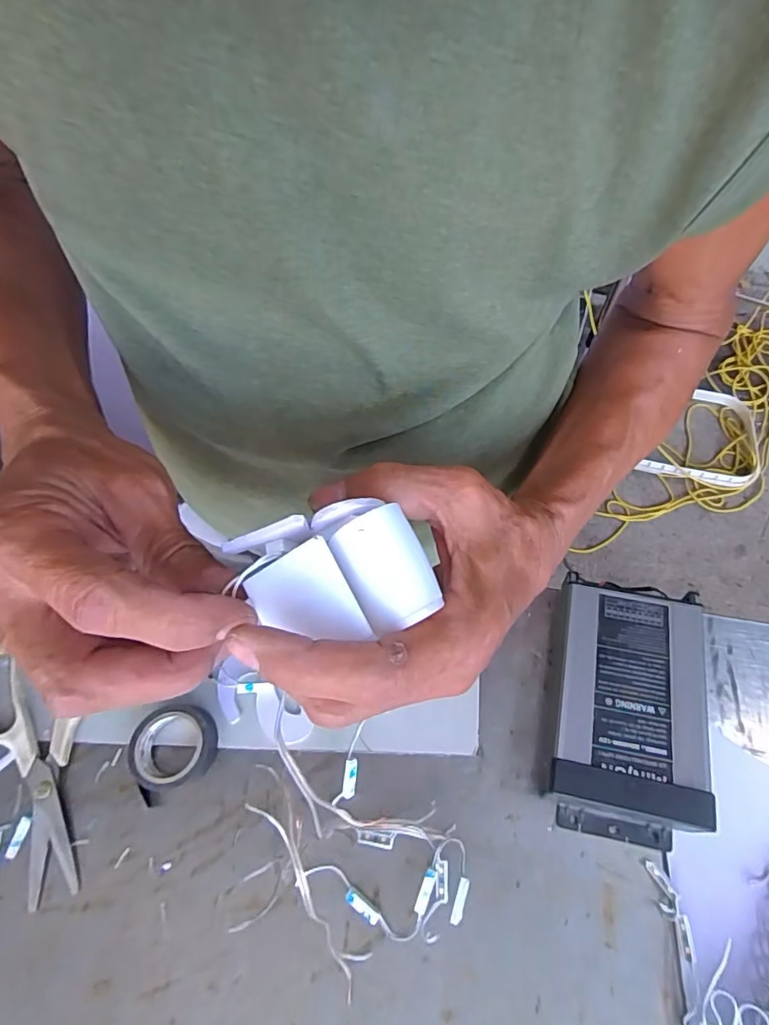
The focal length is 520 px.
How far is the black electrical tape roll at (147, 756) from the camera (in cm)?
39.7
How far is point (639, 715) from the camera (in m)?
0.390
